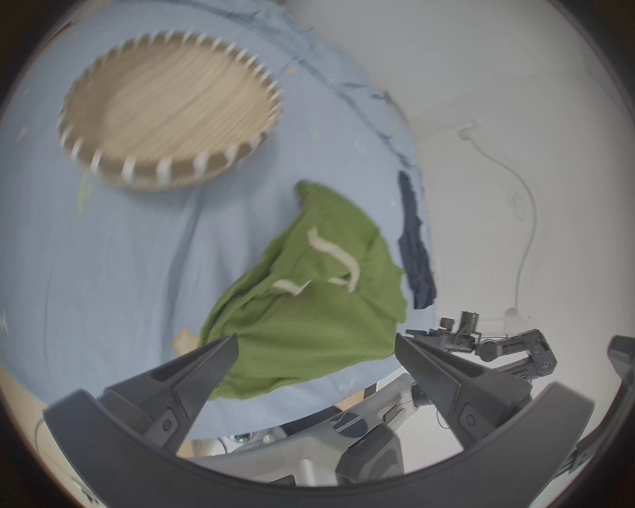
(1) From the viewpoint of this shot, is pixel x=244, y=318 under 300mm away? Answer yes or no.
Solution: yes
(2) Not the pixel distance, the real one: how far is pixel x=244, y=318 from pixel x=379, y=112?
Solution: ~851mm
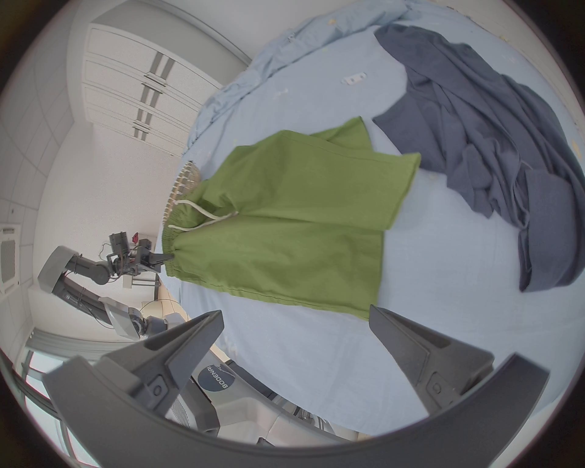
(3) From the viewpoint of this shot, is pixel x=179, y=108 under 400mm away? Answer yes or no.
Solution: no
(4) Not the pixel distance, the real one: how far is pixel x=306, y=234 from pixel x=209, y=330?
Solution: ~156mm
